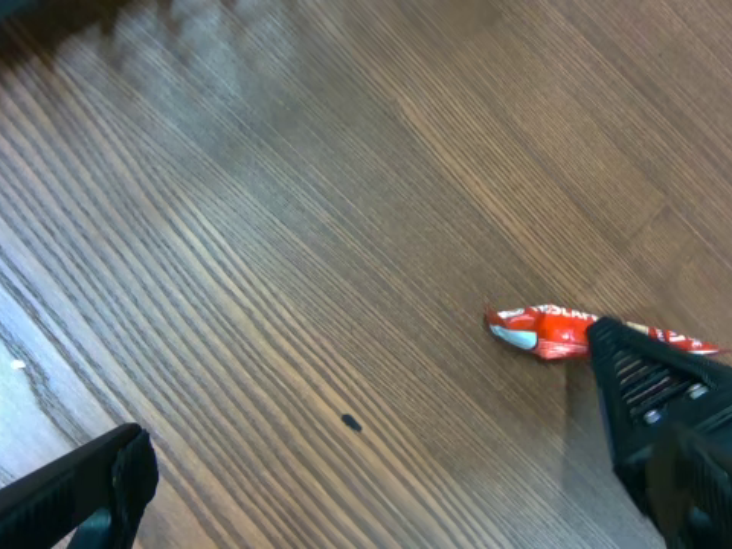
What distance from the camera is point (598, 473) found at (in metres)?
0.286

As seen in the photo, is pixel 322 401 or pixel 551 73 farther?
pixel 551 73

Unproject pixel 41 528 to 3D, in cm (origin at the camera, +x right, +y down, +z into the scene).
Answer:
(-4.4, 3.5, 7.0)

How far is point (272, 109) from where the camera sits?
0.283m

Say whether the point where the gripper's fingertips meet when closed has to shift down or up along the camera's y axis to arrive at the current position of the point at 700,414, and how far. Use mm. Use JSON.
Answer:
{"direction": "down", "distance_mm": 22}

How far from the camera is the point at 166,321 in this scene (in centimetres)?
26.5

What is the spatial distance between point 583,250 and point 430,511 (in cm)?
17.9

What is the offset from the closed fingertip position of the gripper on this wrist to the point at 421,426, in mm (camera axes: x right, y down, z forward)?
(25, 51, 180)

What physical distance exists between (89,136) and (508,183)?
23.4 cm

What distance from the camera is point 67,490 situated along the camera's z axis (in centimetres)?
7.5

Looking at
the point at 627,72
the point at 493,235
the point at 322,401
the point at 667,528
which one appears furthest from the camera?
the point at 627,72

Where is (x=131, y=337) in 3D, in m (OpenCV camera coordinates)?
(-0.120, 0.033, 0.262)

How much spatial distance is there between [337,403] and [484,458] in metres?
0.090

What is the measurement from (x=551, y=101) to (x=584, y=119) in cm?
2.5

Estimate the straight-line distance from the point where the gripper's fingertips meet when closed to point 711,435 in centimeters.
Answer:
15.3

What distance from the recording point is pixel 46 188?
0.867 feet

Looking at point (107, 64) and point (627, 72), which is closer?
point (107, 64)

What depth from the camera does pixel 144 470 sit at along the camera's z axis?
96 millimetres

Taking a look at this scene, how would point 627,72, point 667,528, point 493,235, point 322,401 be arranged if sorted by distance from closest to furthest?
point 667,528 → point 322,401 → point 493,235 → point 627,72

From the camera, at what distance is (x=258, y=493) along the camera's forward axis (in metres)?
0.262

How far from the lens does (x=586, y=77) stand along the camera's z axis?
12.26 inches

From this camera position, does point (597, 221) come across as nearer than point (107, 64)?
No

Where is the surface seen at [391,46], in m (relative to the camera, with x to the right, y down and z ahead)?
(0.015, -0.137, 0.296)

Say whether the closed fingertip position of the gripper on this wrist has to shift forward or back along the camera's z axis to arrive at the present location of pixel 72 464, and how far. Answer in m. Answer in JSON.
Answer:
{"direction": "back", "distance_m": 0.017}

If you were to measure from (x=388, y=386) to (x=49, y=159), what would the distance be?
21.4cm

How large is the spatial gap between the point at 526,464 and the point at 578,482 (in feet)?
0.115

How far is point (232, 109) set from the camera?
0.918 feet
